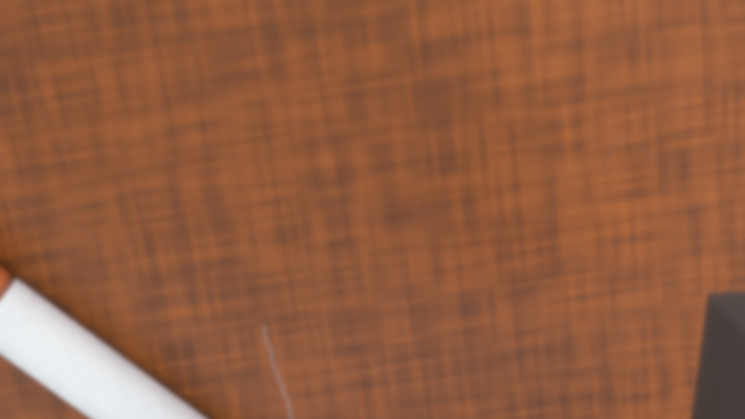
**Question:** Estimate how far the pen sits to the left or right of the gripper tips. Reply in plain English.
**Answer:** The lateral shift required before the jaws line up with the pen is 0.01 m left.

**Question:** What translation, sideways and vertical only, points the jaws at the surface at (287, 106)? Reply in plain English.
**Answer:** The in-plane displacement between the gripper axis and the surface at (287, 106) amounts to 0.01 m right and 0.02 m up.

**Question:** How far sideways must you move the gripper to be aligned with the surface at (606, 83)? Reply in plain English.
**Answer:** The side offset from the fingertips to the surface at (606, 83) works out to 0.05 m right.

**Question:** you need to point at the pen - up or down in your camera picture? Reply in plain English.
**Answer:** Judging by the wrist camera, the tool tip reaches alignment with the pen by moving down.

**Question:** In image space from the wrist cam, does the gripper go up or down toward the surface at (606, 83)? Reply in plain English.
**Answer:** Seen from the hand camera, aiming at the surface at (606, 83) calls for a shift up.

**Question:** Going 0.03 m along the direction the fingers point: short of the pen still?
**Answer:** nope

